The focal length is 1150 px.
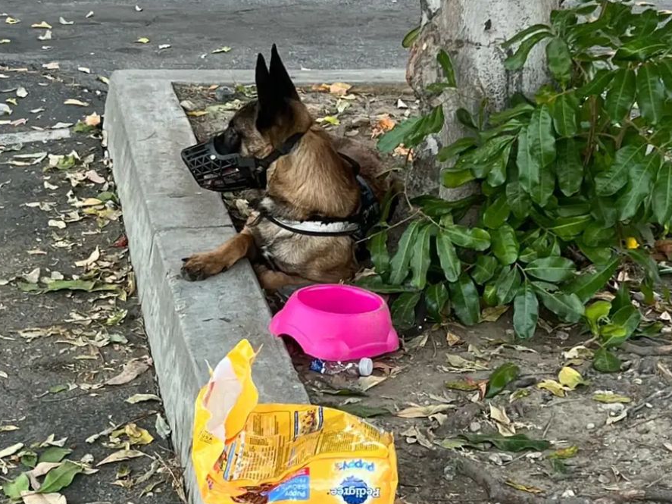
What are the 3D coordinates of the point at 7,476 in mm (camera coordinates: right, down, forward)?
(-1066, 729, 3709)

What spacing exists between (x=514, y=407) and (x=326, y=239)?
4.07 ft

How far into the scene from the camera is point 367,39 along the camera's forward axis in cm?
912

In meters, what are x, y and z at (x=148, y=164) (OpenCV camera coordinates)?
(-0.87, -0.41, 5.34)

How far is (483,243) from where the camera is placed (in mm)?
4010

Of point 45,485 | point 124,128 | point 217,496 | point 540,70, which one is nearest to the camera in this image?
point 217,496

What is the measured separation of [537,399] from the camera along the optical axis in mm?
3760

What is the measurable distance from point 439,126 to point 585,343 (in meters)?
0.93

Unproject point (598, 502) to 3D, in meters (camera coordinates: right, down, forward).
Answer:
(0.73, 0.69, 3.22)

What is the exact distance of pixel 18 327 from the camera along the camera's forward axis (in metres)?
4.69

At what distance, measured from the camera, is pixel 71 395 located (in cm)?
421

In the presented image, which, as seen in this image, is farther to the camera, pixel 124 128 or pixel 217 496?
pixel 124 128

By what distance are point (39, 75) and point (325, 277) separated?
389 cm

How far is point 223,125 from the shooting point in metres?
6.16

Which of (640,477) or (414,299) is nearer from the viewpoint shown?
(640,477)

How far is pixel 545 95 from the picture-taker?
3.99 metres

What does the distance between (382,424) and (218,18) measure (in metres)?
6.48

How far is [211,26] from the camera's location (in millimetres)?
9212

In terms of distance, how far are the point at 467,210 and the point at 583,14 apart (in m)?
0.83

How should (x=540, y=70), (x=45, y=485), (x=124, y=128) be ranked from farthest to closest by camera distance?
(x=124, y=128) > (x=540, y=70) > (x=45, y=485)

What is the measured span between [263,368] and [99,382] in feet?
3.19

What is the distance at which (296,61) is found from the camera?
8.40 meters

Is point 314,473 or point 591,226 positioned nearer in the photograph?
point 314,473
